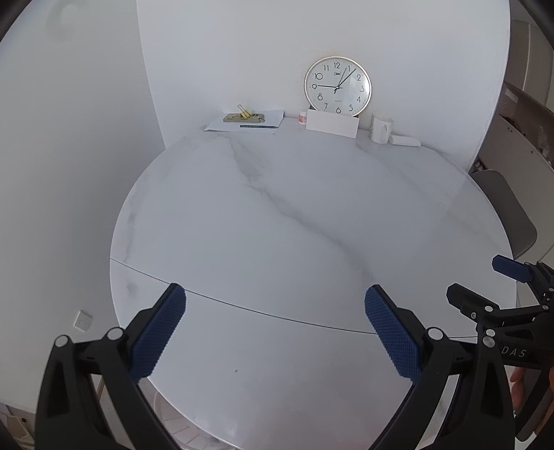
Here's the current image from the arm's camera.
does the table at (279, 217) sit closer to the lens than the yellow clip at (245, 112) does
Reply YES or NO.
YES

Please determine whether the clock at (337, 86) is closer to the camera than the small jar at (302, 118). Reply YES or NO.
YES

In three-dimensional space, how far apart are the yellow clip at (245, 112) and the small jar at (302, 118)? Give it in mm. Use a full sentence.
From the yellow clip at (245, 112) to the small jar at (302, 118) it is 235 millimetres.

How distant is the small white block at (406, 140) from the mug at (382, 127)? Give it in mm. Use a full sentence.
Taking depth into account, the mug at (382, 127) and the small white block at (406, 140) are 149 millimetres apart.

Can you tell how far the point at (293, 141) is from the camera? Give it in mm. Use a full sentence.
The distance from the camera to the point at (293, 141) is 723 millimetres.

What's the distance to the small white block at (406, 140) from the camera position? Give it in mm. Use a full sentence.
Relative to the camera, the small white block at (406, 140) sits at a depth of 736 millimetres.

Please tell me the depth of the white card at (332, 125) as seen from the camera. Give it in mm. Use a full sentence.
The white card at (332, 125) lies at roughly 742 millimetres from the camera.

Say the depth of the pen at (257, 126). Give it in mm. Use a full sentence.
The pen at (257, 126) sits 801 millimetres from the camera.

